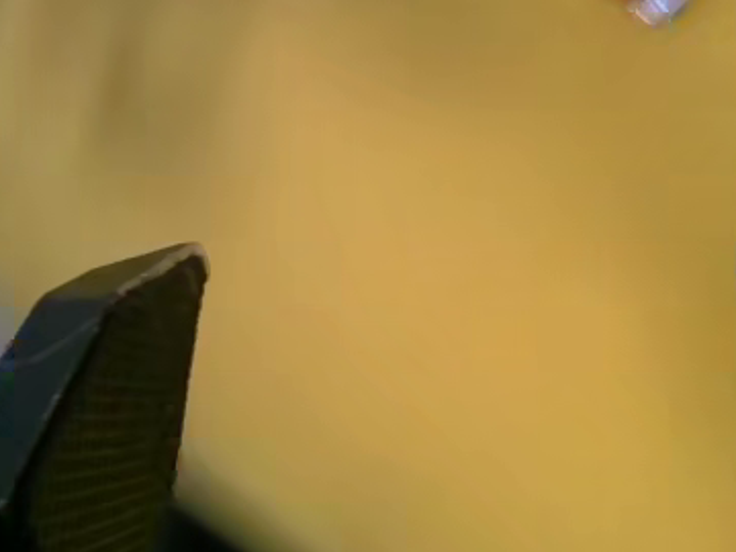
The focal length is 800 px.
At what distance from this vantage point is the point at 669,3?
11.8 cm

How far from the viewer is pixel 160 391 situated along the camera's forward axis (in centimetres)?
8.7

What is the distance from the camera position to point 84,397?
6.8cm

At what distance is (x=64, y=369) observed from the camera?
0.068m

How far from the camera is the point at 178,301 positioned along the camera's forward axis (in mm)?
95

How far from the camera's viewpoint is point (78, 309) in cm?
7.5

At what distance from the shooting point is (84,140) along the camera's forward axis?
0.725 ft
